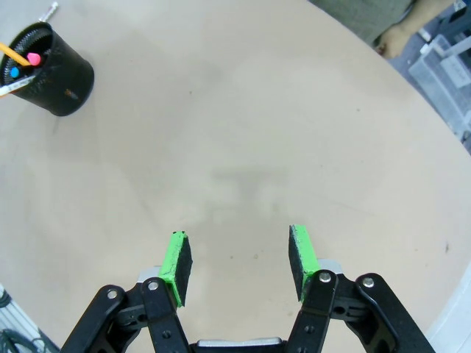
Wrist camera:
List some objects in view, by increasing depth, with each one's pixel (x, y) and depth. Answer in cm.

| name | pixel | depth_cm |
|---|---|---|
| black mesh pen holder | [63, 81] | 22.4 |
| white pen | [45, 18] | 28.3 |
| clear plastic bin | [444, 80] | 122.1 |

